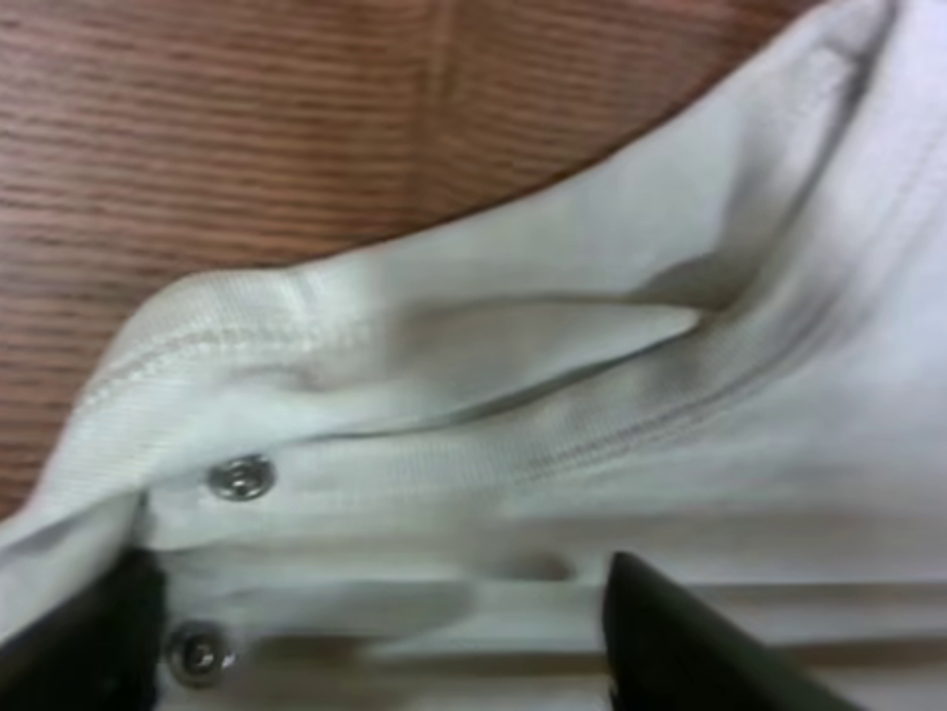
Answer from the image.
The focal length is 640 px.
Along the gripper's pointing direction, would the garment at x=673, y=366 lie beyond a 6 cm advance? No.
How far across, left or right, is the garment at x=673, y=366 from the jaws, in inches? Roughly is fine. Right by 2 in.
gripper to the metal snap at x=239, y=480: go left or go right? Left.
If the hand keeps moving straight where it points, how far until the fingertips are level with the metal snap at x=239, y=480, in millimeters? 7 mm.
